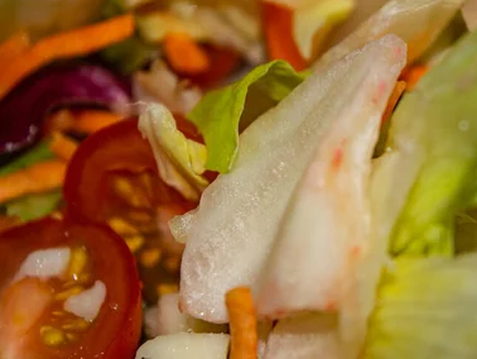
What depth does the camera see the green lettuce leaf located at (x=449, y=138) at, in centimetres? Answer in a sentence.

The distance between the lens and the green lettuce leaf located at (x=449, y=138) is 19 centimetres.

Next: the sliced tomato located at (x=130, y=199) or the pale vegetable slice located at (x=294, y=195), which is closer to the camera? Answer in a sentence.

The nearer to the camera, of the sliced tomato located at (x=130, y=199) and the pale vegetable slice located at (x=294, y=195), is the pale vegetable slice.

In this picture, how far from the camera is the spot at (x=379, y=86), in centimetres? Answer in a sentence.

The spot at (x=379, y=86) lies at roughly 20 centimetres from the camera.

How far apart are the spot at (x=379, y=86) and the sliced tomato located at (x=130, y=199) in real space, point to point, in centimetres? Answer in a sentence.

The vector from the spot at (x=379, y=86) to the sliced tomato located at (x=130, y=199) has a length of 6 centimetres.

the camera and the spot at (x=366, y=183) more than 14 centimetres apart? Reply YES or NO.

YES

